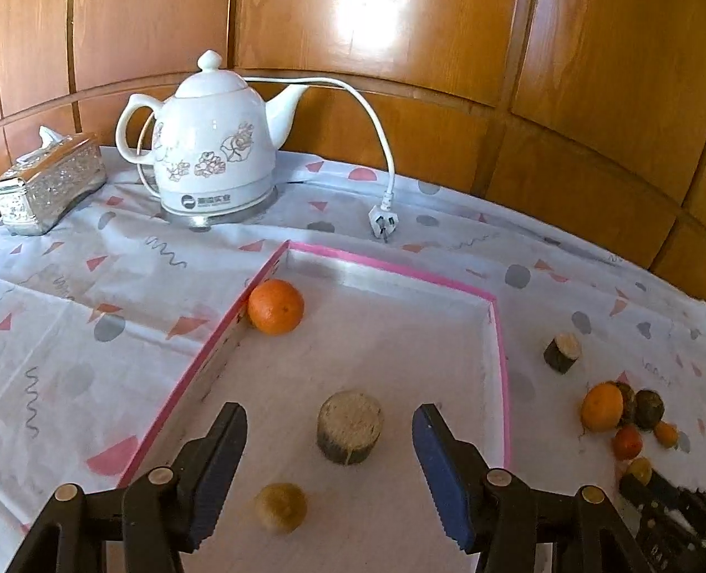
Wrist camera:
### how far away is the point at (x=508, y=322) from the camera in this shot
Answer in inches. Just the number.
11.8

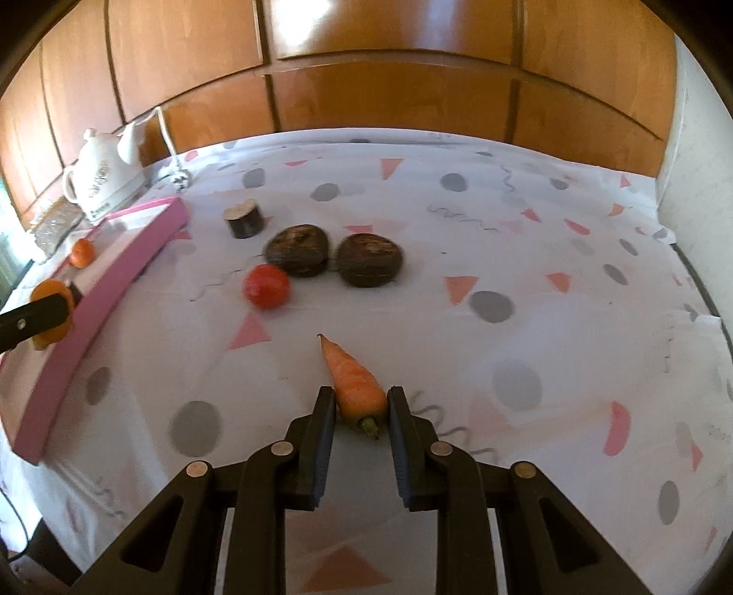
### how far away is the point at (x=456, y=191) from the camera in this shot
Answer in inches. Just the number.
10.3

